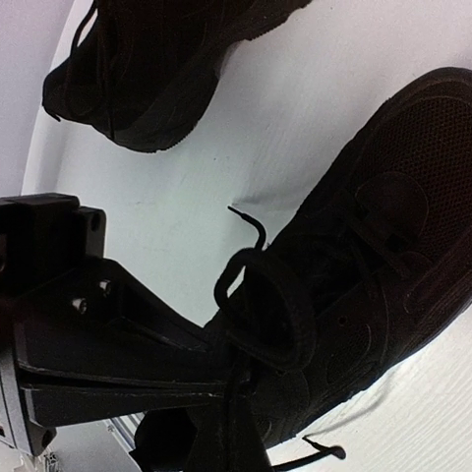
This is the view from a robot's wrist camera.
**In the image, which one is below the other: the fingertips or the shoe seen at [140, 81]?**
the fingertips

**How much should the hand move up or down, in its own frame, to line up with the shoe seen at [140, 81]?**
up 8.9 cm

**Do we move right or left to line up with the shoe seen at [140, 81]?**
left

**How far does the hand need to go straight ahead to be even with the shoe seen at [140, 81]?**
about 16.9 cm

